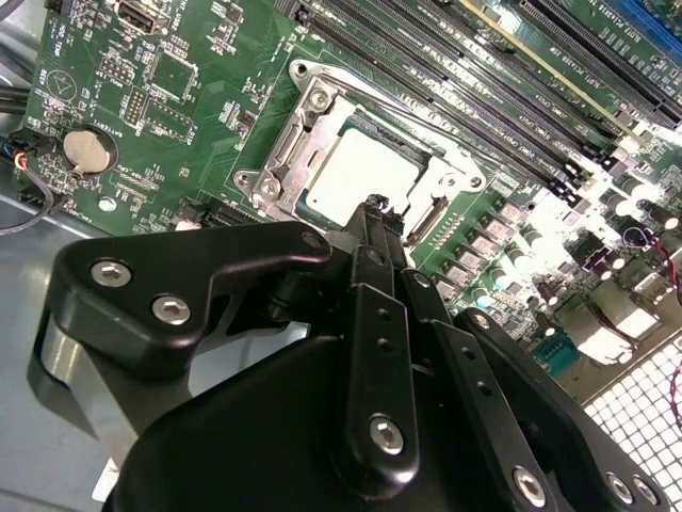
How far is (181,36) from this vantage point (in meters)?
0.169

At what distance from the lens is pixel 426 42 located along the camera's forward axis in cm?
16.7

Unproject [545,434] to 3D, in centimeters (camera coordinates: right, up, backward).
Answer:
(4.4, -3.9, -9.0)

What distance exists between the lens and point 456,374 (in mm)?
85

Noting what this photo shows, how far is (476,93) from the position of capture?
177mm

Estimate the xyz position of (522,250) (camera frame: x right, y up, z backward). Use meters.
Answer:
(0.094, 0.002, -0.217)

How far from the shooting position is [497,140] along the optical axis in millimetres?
187

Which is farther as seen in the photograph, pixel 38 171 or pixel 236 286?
pixel 38 171

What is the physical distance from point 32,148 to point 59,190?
0.028 meters

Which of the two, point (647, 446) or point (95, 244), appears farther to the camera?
point (647, 446)

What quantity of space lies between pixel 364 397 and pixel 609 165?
0.541 ft

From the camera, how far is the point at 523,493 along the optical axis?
0.203 ft

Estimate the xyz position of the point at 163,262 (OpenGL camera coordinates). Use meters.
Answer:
(-0.034, -0.002, -0.080)

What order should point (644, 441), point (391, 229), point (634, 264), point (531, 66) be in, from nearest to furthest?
point (391, 229)
point (531, 66)
point (644, 441)
point (634, 264)

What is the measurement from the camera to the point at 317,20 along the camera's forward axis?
0.536 feet

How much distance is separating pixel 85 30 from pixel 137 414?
17.0cm

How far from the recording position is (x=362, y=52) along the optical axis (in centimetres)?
16.9

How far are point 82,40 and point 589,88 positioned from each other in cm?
21.1

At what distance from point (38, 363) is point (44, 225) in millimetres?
153

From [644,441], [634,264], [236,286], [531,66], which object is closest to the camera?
[236,286]

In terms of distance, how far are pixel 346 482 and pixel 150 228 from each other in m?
0.186

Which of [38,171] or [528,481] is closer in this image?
[528,481]

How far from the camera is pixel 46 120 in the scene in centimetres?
18.6
